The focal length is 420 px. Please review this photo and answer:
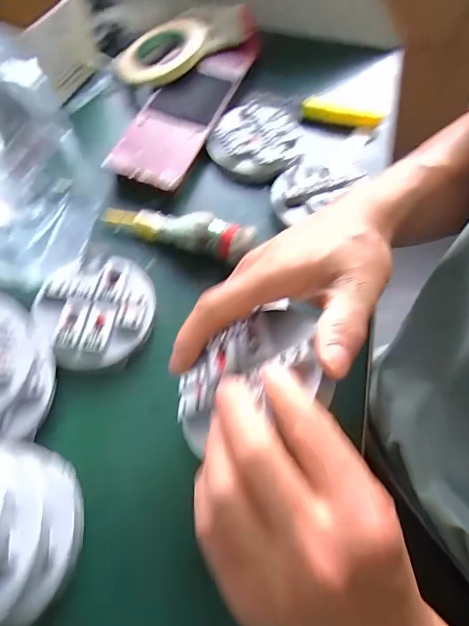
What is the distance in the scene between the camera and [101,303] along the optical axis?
0.353 m

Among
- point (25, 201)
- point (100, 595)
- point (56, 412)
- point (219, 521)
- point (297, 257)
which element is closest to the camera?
point (219, 521)

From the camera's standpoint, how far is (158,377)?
406 millimetres

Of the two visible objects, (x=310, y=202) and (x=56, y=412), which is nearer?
(x=56, y=412)

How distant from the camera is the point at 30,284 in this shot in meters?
0.367

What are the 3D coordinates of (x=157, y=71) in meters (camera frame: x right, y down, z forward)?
(-0.092, -0.286, 0.488)

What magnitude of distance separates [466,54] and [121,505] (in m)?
1.541

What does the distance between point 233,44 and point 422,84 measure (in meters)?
1.046

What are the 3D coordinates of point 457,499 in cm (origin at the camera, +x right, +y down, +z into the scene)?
(15.4, 13.0, 30.9)

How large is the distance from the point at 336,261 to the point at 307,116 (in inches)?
12.56

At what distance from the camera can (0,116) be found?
40.0 cm

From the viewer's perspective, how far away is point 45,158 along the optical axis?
0.432 meters

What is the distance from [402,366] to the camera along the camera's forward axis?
36.7 cm

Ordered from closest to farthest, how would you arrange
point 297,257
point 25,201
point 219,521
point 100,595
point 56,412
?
point 219,521, point 297,257, point 100,595, point 56,412, point 25,201

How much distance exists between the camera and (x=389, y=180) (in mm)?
322

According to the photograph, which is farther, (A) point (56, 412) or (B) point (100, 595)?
(A) point (56, 412)

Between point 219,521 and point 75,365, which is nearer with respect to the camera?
point 219,521

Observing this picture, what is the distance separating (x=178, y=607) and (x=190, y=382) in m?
0.197

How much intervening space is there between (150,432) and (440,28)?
1.364 meters

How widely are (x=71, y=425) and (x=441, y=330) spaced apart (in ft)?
1.050

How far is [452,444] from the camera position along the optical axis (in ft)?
1.055

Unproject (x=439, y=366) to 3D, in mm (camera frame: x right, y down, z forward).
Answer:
(154, 41, 335)

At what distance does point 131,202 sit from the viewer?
0.420 metres
